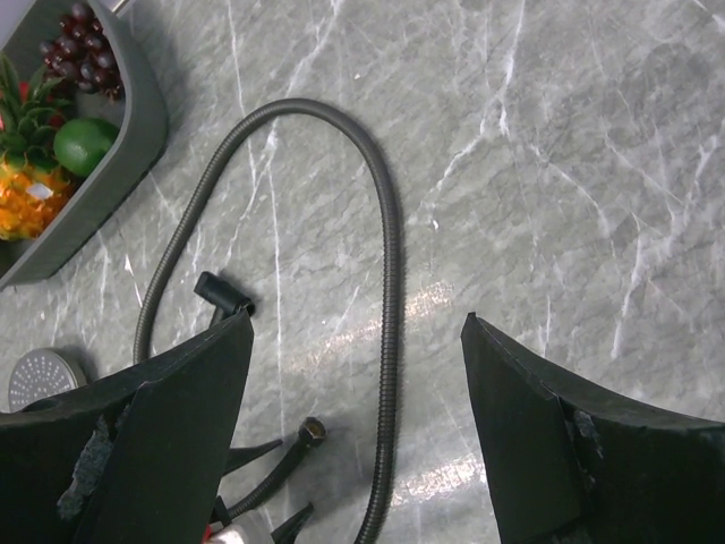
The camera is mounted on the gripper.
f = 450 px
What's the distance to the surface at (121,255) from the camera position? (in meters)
From the lens, the surface at (121,255) is about 0.516 meters away.

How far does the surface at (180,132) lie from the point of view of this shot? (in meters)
The surface at (180,132) lies at roughly 0.483 meters from the camera.

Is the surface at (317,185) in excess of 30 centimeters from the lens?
yes

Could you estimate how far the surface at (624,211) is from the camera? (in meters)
In this image, the depth of the surface at (624,211) is roughly 0.298 meters.

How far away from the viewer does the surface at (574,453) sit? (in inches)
In camera coordinates, the surface at (574,453) has a depth of 2.6 inches.

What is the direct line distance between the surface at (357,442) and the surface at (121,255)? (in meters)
Measured in 3D, the distance from the surface at (357,442) to the surface at (121,255) is 0.353 meters.

